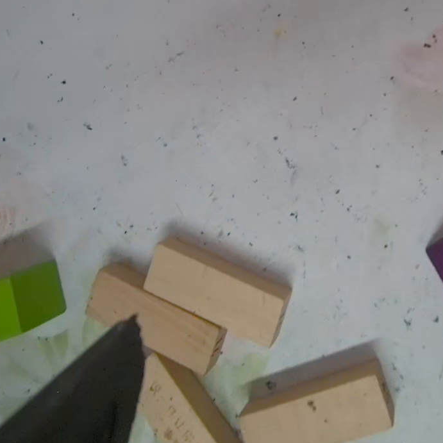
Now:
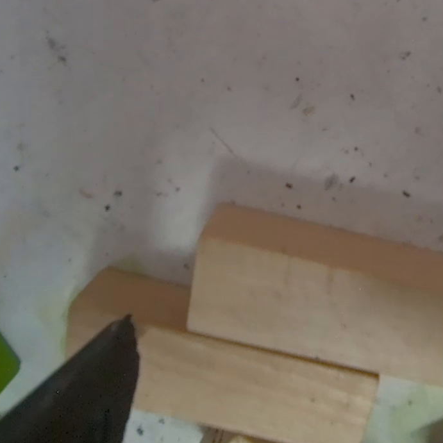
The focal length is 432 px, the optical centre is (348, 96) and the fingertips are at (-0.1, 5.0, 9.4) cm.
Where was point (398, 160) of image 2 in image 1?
[249, 227]
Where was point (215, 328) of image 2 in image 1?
[155, 290]
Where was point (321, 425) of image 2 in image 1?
[190, 351]
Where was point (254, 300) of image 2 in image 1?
[173, 278]
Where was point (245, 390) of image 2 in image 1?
[161, 326]
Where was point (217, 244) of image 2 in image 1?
[163, 248]
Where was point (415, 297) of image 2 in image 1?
[239, 286]
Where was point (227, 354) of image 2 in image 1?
[158, 305]
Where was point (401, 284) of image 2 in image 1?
[234, 278]
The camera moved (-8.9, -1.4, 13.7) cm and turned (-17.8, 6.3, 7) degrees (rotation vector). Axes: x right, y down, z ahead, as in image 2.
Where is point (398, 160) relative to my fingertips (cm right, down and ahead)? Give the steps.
In image 1: (249, 227)
Lens distortion: small
With the camera's turn undone = (249, 227) rotated by (17.8, -6.3, -7) degrees = (212, 105)
Parallax in x = 212 - 398 = -186 px
Pixels from centre = 212 - 348 = -136 px
Depth = (focal length · move right - pixels from centre · move ahead) / parallax = (432 · (-8.9) - (-136) · 13.7) / (-186) = (-3844.8 - (-1863.2)) / (-186) = -1981.6 / (-186) = 10.7 cm
Right of the camera = (x - centre x) · depth / focal length = (398 - 348) · 10.7 / 432 = 1.2 cm
Down from the camera = (y - centre y) · depth / focal length = (160 - 96) · 10.7 / 432 = 1.6 cm
Offset = (right, down, depth) - fingertips = (1.2, 1.6, 10.7) - (-0.1, 5.0, 9.4) = (1.3, -3.4, 1.3) cm
Between the fingers? no
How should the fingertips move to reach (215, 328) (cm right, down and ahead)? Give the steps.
In image 1: (155, 290)
Lens distortion: small
With the camera's turn undone = (155, 290) rotated by (17.8, -6.3, -7) degrees = (133, 173)
Parallax in y = 173 - 328 = -155 px
Pixels from centre = 173 - 96 = 77 px
Depth = (focal length · move down - pixels from centre · move ahead) / parallax = (432 · (-1.4) - 77 · 13.7) / (-155) = (-604.8 - 1054.9) / (-155) = -1659.7 / (-155) = 10.7 cm
Right of the camera ≈ -3.3 cm
Down from the camera ≈ 5.4 cm
Offset = (right, down, depth) - fingertips = (-3.3, 5.4, 10.7) - (-0.1, 5.0, 9.4) = (-3.2, 0.4, 1.3) cm
Between the fingers? maybe
